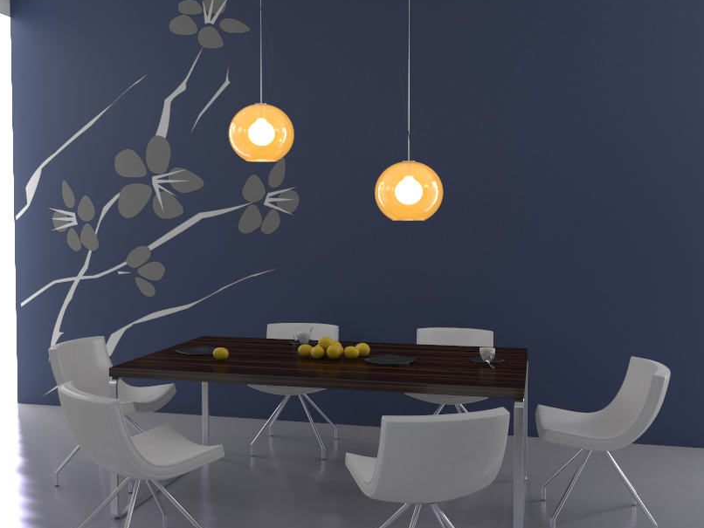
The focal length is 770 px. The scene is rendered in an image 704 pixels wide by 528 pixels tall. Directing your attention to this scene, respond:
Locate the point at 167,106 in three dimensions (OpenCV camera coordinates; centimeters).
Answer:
(-144, -123, 602)

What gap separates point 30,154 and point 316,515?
13.2ft

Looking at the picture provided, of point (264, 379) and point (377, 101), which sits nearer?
point (264, 379)

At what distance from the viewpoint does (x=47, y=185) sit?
20.7 feet

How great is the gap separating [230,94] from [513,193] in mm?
2255

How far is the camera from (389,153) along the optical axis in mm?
5624

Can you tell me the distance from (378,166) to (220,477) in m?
2.44

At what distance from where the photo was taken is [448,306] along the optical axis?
18.3ft

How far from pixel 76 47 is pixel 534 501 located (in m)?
4.82

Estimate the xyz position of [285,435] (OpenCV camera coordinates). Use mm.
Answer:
(-477, 1220, 5531)

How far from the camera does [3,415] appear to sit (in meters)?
6.06

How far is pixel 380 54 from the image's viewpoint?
5603 millimetres

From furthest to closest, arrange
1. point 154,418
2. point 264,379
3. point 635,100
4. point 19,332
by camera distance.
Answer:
1. point 19,332
2. point 154,418
3. point 635,100
4. point 264,379

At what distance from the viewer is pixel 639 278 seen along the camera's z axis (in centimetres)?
527

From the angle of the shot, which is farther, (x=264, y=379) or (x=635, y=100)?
(x=635, y=100)

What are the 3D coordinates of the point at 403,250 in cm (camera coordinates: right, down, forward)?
(37, -10, 564)

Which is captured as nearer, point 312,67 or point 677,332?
point 677,332

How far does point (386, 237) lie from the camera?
18.6ft

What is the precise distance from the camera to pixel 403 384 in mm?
3555

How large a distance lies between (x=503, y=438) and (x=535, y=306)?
2.59 m

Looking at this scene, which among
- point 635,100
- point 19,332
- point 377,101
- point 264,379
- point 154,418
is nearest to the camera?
point 264,379

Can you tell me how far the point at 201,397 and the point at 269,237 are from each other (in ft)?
4.53

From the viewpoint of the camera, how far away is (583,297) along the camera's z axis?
536cm
